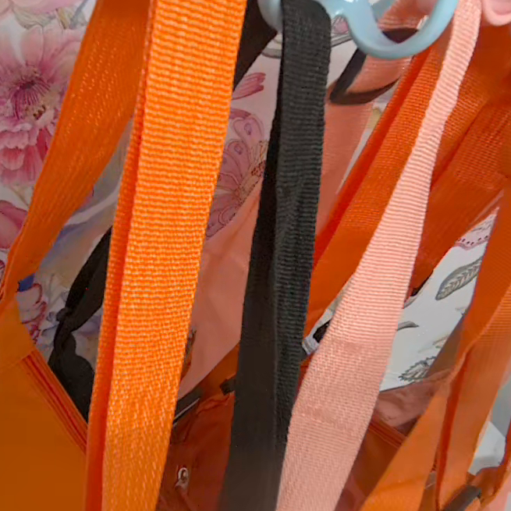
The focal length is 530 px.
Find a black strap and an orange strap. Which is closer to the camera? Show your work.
Black strap: pixel (279, 271), depth: about 17.3 cm
Orange strap: pixel (175, 147), depth: about 13.8 cm
Comparison: 13.8 < 17.3
Closer: orange strap
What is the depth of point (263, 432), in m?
0.188
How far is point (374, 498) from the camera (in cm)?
26.2
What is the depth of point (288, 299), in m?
0.176
